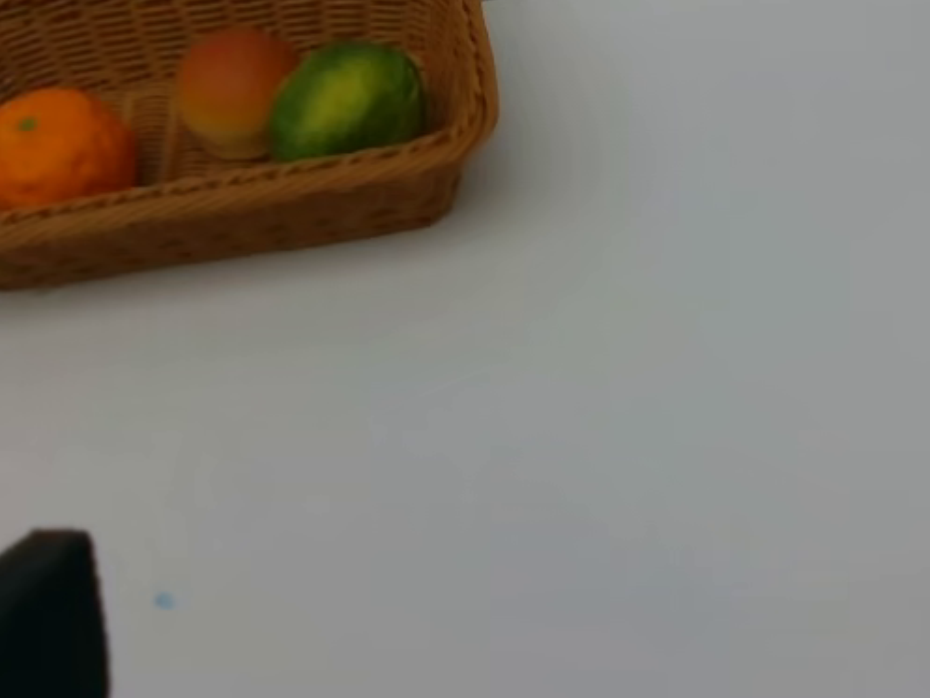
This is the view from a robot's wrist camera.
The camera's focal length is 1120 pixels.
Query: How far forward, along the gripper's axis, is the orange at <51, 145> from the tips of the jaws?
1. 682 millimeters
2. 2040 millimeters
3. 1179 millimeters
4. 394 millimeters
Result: 4
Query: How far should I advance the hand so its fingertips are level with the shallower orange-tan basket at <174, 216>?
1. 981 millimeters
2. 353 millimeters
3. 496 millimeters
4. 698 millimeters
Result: 2
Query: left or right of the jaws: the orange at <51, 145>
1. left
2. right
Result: 1
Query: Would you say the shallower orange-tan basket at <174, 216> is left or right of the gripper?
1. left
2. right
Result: 1
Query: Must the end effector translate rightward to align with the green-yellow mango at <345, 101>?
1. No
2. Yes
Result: 1
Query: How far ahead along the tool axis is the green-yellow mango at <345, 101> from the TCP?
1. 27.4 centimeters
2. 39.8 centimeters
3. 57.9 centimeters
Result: 2
